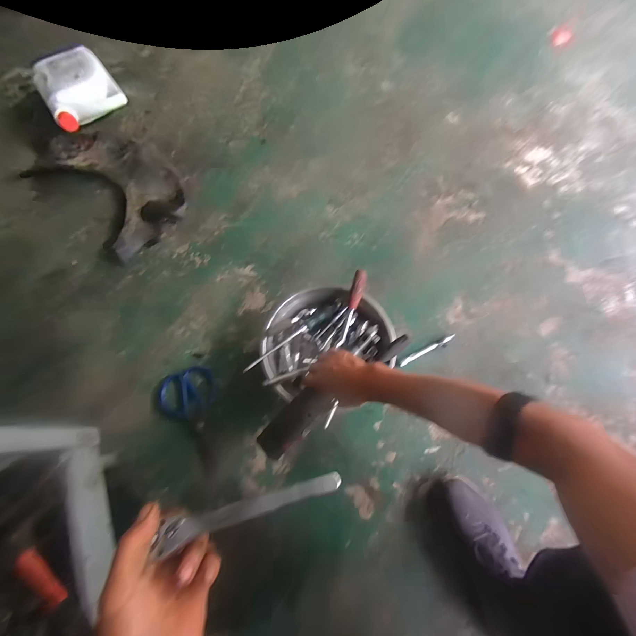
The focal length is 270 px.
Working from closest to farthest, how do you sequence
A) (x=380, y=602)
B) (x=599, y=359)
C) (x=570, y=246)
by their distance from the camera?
1. (x=380, y=602)
2. (x=599, y=359)
3. (x=570, y=246)

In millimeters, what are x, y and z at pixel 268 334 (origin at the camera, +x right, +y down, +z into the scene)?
(-104, 36, 567)

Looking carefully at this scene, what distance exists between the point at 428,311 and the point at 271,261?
42.3 cm

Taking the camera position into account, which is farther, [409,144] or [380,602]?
[409,144]

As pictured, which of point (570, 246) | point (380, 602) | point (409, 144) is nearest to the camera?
point (380, 602)

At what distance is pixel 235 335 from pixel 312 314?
0.19m

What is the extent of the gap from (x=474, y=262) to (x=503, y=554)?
60.1 centimetres

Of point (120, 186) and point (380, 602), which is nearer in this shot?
point (380, 602)

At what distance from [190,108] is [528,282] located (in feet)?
3.87

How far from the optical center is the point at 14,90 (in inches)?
41.10

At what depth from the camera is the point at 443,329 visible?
0.64 metres

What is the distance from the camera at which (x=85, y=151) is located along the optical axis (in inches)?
32.93

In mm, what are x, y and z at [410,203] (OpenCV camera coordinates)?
(269, -333, 779)

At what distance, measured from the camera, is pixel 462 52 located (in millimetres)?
1067

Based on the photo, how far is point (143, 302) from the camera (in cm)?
65.9

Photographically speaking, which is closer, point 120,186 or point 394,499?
point 394,499

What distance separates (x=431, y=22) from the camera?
107.1 centimetres

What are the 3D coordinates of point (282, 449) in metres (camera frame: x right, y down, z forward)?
(-0.060, 0.223, 0.455)

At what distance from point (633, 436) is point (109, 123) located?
5.361 ft

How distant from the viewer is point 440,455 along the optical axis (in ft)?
1.82

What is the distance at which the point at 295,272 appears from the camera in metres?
0.71

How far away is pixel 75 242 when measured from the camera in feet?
2.39

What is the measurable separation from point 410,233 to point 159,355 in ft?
2.33
